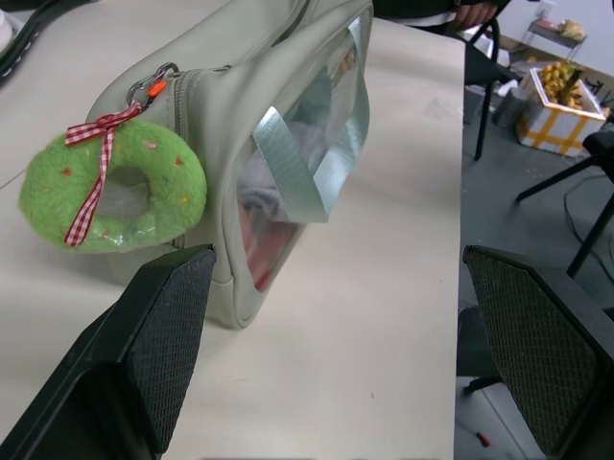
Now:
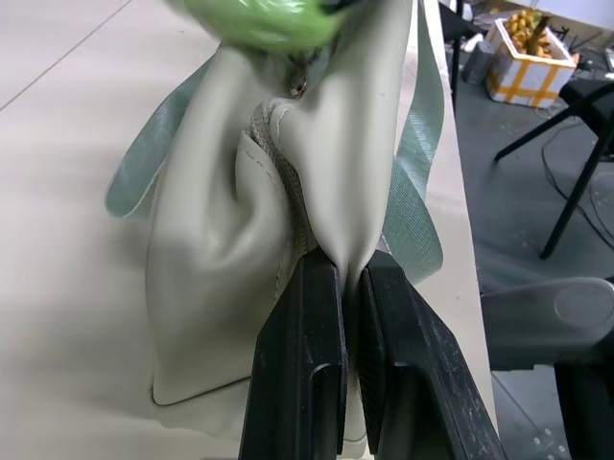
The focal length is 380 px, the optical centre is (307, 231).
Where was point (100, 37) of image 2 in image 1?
hidden
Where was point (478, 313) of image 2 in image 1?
[458, 294]
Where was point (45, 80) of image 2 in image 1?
hidden
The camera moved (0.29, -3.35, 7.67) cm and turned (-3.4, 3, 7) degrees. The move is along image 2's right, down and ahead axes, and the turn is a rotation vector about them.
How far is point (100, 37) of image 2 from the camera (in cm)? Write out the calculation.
In image 1: hidden, so can't triangulate
Depth: about 38.6 cm
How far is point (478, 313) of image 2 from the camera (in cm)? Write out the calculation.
In image 1: (458, 294)
Lens distortion: small
Without the rotation = (458, 294) rotated by (3.4, -3, -7) degrees = (440, 253)
Parallax in y = 253 - 313 = -60 px
Pixels from centre = 253 - 231 = 22 px
Depth = (focal length * move down - pixels from centre * move ahead) / parallax = (380 * (-3.35) - 22 * 7.67) / (-60) = (-1273 - 168.74) / (-60) = -1441.74 / (-60) = 24.0 cm
